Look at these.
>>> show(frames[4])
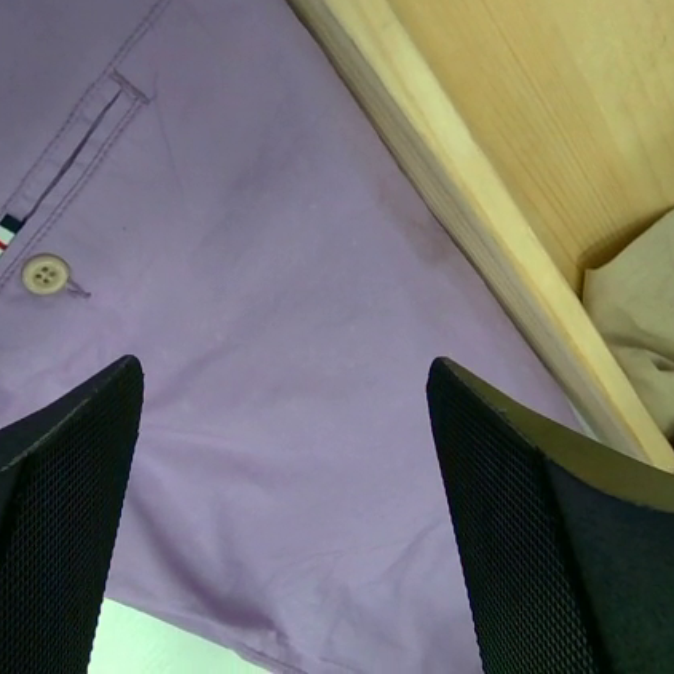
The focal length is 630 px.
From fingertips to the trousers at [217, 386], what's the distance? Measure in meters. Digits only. 0.113
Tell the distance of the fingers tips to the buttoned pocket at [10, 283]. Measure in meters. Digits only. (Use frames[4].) 0.113
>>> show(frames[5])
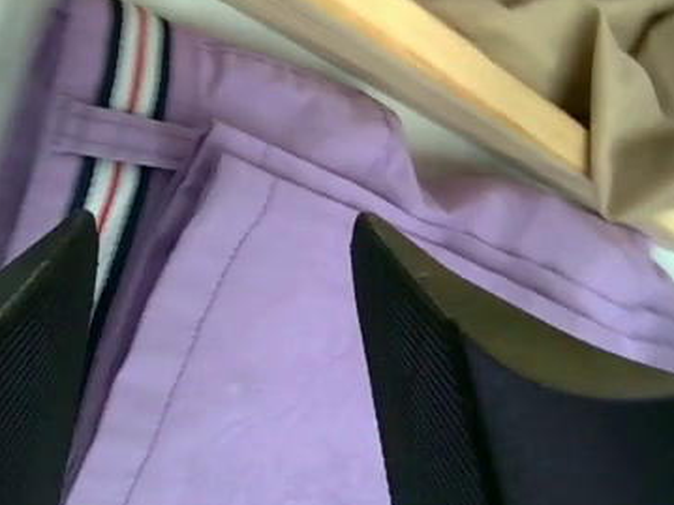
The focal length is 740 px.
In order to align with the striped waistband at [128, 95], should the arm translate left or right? left
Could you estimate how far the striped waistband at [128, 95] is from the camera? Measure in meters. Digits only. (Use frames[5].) 0.181
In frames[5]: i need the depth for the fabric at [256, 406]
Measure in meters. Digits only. 0.223
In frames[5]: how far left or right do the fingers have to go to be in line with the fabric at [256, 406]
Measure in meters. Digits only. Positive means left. -0.009
